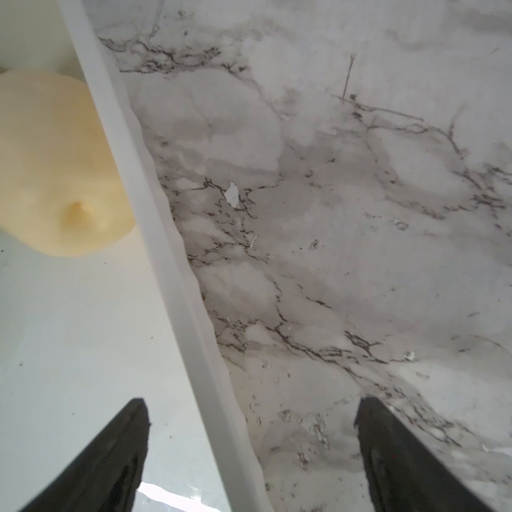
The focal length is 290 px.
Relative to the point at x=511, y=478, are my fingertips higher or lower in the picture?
higher
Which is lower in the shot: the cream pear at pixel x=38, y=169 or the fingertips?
the fingertips
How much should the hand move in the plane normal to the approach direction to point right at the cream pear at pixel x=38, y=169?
0.077m left; 0.067m up
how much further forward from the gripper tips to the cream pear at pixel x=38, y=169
0.044m
